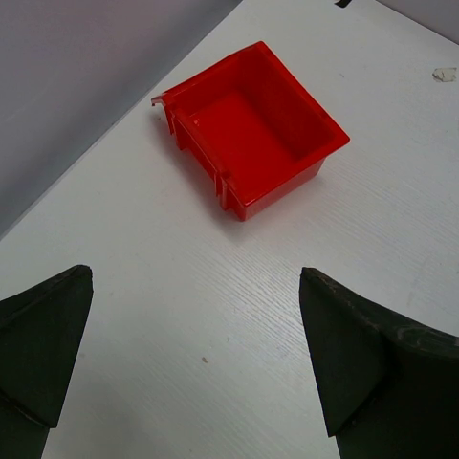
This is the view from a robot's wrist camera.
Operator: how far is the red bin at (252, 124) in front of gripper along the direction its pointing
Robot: 292 mm
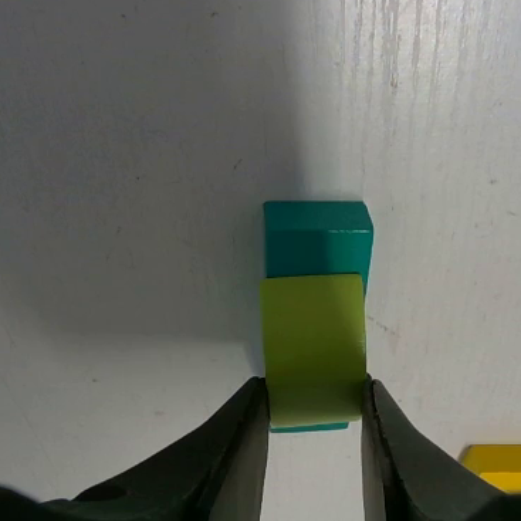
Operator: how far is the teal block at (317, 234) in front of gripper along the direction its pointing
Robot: 15 mm
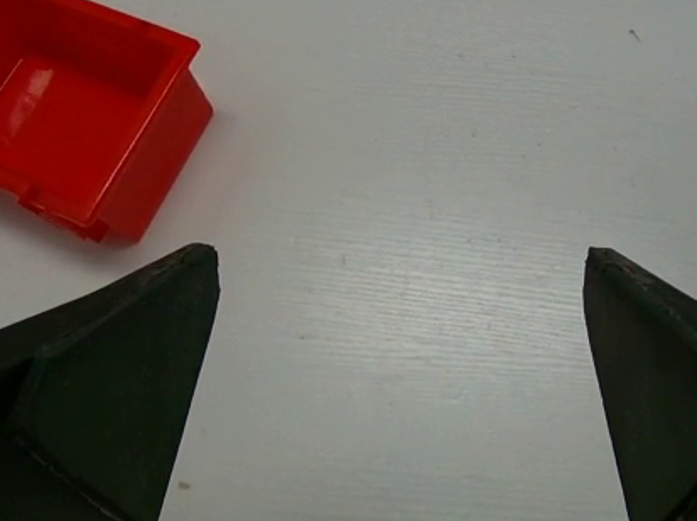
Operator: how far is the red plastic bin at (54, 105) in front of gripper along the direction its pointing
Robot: 241 mm
